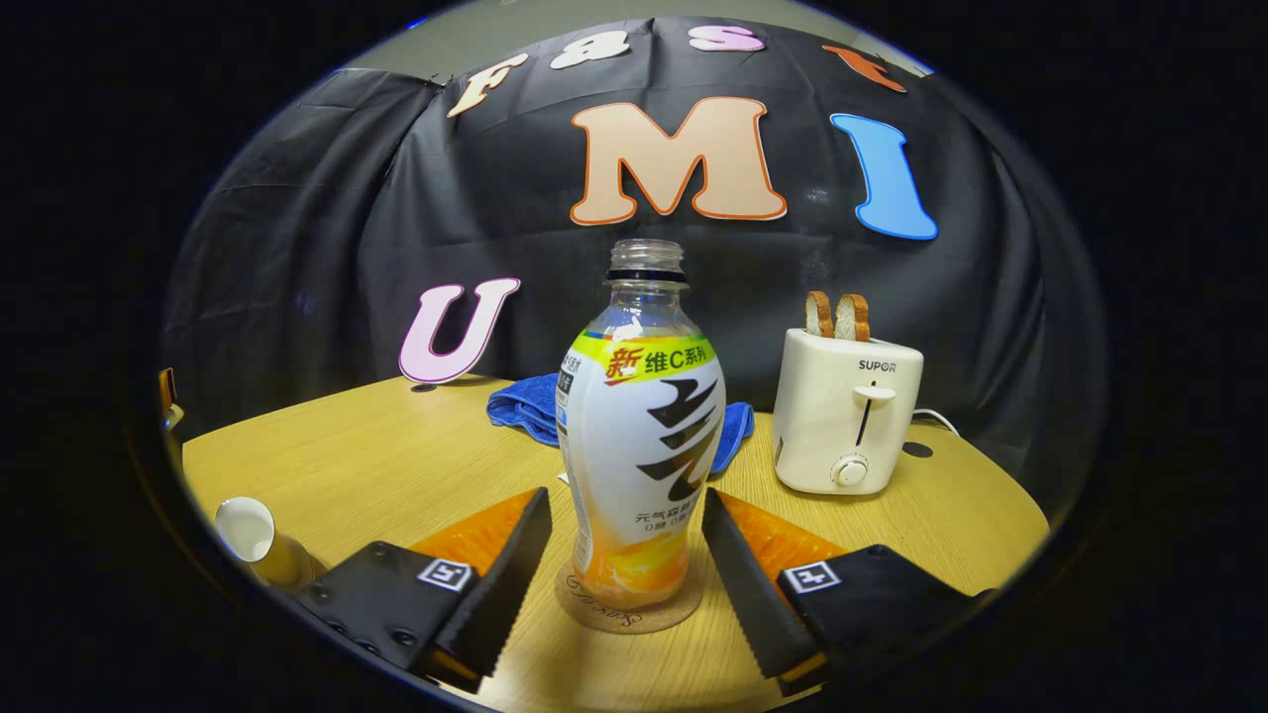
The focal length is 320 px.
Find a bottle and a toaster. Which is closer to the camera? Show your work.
Bottle: pixel (640, 394), depth ~ 9.1 cm
Toaster: pixel (847, 379), depth ~ 21.9 cm
Comparison: 9.1 < 21.9
Answer: bottle
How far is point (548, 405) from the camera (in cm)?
41.7
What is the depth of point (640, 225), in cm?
50.3
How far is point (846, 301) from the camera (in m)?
0.316
